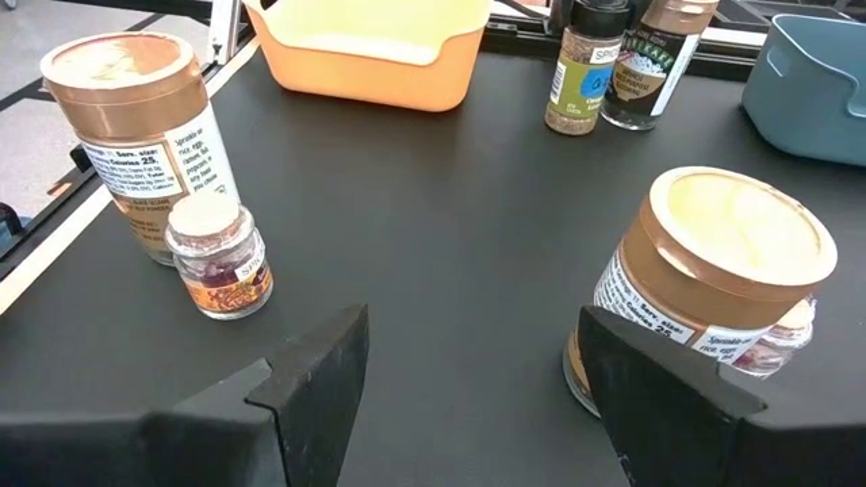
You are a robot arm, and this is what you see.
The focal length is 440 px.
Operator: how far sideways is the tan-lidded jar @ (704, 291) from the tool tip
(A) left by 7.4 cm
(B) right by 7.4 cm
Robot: B
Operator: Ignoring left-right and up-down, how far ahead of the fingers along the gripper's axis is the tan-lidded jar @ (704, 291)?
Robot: 2.7 cm.
